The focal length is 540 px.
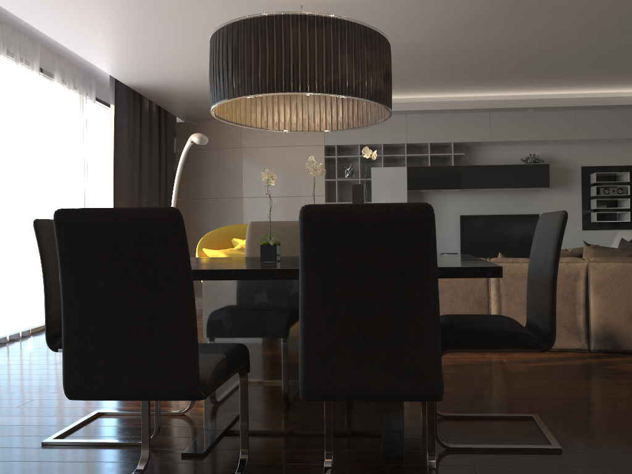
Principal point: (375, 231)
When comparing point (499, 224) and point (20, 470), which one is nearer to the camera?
point (20, 470)

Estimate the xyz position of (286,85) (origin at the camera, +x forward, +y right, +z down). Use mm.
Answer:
(2044, -335, -550)

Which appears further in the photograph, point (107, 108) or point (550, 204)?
point (550, 204)

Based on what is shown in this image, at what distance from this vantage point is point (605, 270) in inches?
150

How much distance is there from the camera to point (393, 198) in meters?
7.44

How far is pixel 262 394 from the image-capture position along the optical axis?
2.40m

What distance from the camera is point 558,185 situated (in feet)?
25.3

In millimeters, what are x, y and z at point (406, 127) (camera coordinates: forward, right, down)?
(7431, 422, -1425)

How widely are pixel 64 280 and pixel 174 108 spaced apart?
5.90 metres

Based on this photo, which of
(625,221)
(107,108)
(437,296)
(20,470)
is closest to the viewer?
(437,296)

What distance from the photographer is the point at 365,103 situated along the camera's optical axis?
2249 millimetres

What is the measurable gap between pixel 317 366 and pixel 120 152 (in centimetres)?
535

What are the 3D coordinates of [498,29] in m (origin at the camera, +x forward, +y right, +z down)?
(4.37, 0.99, -1.62)

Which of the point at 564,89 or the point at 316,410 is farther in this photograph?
the point at 564,89

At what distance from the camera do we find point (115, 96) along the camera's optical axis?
598 centimetres

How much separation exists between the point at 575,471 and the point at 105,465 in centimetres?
178

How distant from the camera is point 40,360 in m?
3.88

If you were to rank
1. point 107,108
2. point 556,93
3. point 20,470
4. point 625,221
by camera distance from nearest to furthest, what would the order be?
point 20,470 < point 107,108 < point 556,93 < point 625,221

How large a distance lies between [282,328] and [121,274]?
3.17 ft

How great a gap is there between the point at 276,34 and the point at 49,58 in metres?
4.35

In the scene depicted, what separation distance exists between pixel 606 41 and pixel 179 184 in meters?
5.75

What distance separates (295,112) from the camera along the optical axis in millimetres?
2393

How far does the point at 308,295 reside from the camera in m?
1.52
